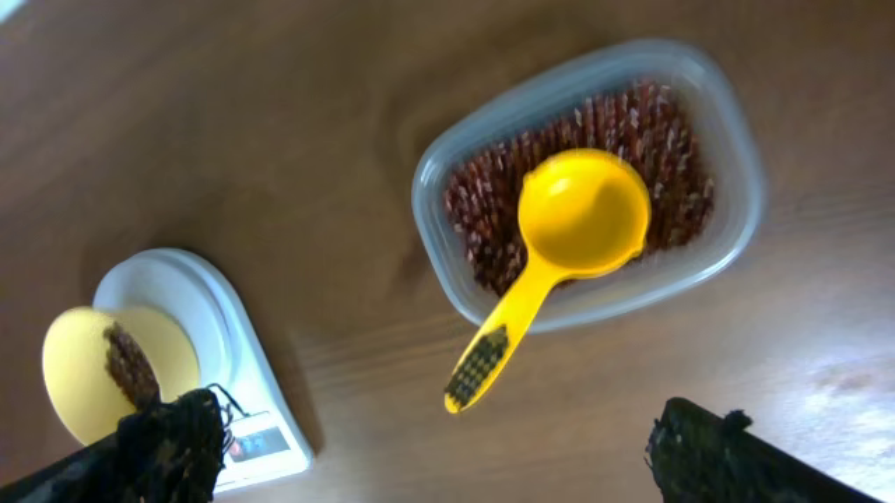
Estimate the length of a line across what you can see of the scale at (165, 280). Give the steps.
Actual size ≈ 22.1 cm
Edges: (135, 255), (281, 477)
Size in pixels = √((281 - 135)² + (477 - 255)²) = 266 px
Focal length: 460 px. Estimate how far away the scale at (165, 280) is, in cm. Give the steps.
Distance = focal length · actual size / size in pixels = 460 · 22.1 / 266 = 38.2 cm
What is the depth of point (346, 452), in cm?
37.8
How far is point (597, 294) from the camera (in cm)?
23.2
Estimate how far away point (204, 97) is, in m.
0.37
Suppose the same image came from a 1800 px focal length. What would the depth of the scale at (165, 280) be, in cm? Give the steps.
Distance = focal length · actual size / size in pixels = 1800 · 22.1 / 266 = 149.5 cm
